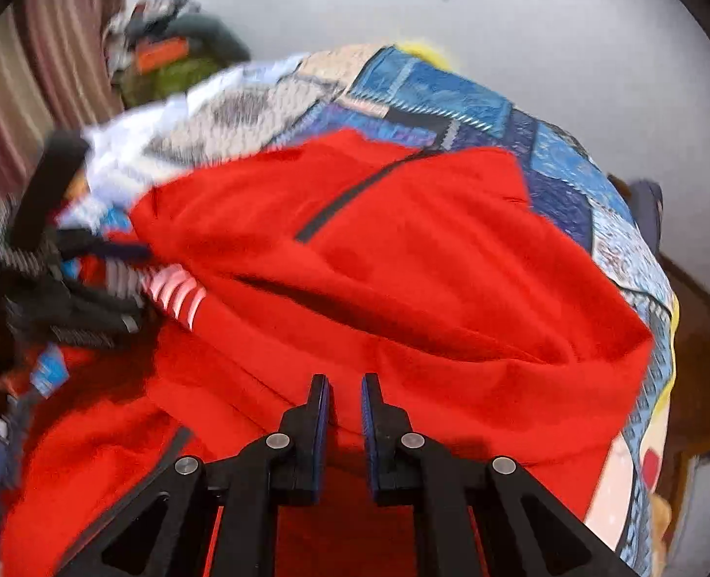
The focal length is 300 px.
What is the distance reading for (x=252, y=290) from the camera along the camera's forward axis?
15.2 cm

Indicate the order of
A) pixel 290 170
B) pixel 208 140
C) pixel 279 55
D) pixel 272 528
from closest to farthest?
pixel 272 528
pixel 290 170
pixel 208 140
pixel 279 55

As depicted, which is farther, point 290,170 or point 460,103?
point 460,103

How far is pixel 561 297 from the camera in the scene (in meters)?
0.150

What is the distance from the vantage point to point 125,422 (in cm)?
13.0

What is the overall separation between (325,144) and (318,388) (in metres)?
0.250

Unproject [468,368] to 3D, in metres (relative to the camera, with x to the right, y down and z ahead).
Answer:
(0.052, 0.036, 0.126)

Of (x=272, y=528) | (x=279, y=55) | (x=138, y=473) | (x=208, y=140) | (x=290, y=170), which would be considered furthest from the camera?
(x=279, y=55)

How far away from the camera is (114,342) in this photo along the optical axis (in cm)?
14.8

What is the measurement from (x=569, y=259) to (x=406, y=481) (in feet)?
0.536

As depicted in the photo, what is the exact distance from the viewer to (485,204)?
184 millimetres

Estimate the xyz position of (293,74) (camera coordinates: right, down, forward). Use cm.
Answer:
(-10.8, -39.4, 44.0)

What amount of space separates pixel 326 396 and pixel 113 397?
0.512 ft

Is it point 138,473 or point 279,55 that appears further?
point 279,55

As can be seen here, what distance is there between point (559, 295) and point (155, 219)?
13.53 inches

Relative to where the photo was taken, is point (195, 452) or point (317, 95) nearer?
point (195, 452)

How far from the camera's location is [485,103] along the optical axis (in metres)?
0.383

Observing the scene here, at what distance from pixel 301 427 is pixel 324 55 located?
2.010 feet

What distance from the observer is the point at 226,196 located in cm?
24.3

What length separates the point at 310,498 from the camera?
6.1 centimetres

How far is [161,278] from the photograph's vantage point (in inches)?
6.30

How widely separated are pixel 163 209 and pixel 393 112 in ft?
1.140

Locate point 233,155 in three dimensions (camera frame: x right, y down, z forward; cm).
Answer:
(-16.0, -18.0, 35.2)
